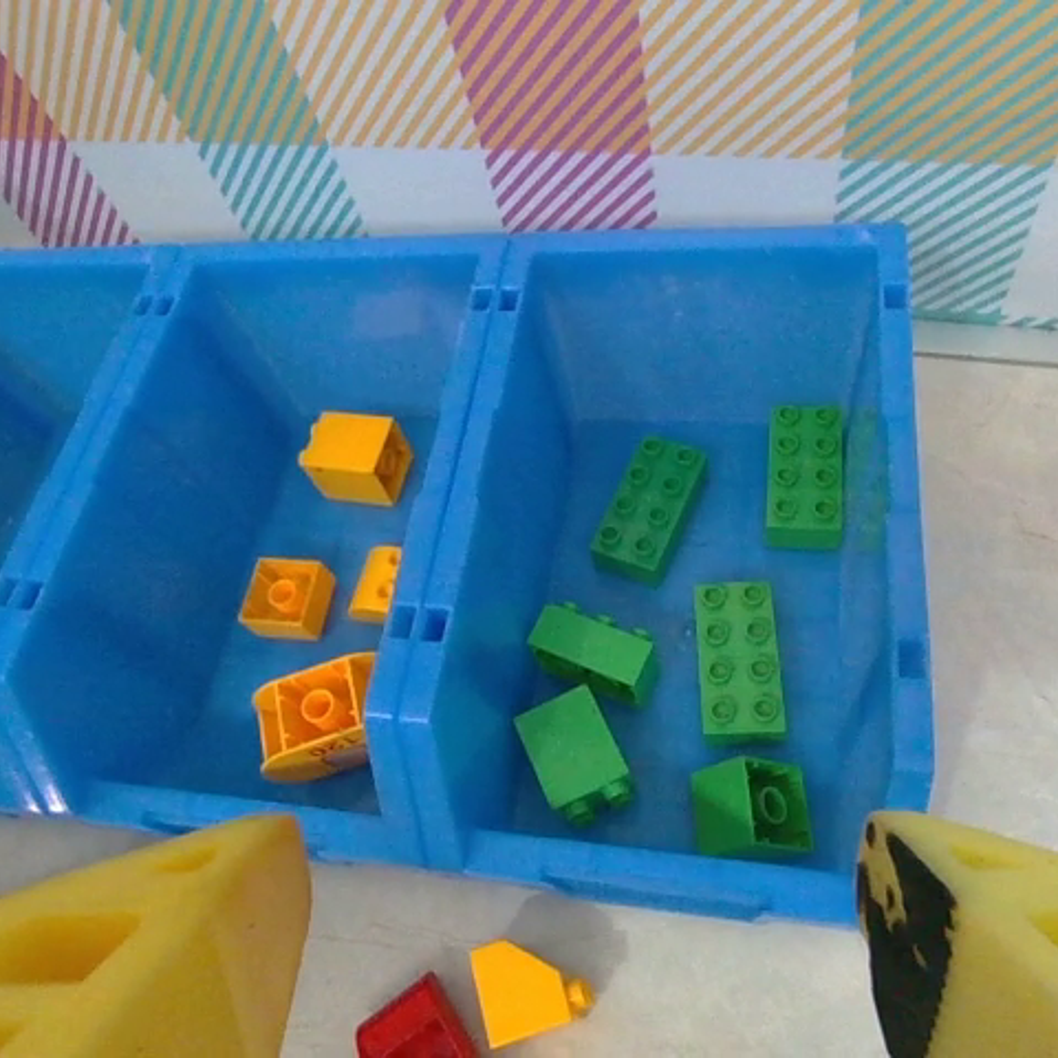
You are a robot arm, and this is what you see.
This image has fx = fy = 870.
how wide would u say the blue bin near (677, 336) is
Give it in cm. Approx. 15.2 centimeters.
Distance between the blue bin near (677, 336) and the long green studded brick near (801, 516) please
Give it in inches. Approx. 3.7 inches.
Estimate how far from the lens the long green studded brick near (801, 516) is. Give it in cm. Approx. 36.8 centimeters.
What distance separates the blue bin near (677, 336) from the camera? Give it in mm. Approx. 371 millimeters.
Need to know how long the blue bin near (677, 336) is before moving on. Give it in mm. Approx. 244 millimeters.
